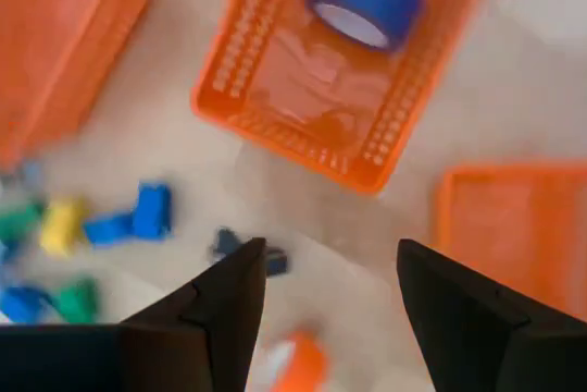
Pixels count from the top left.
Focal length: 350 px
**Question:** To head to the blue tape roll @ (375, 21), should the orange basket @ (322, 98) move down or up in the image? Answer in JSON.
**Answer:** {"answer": "up"}

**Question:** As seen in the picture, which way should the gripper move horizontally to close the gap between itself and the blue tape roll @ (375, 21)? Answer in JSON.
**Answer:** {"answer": "right"}

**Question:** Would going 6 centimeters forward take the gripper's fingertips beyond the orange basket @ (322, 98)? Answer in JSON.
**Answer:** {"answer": false}

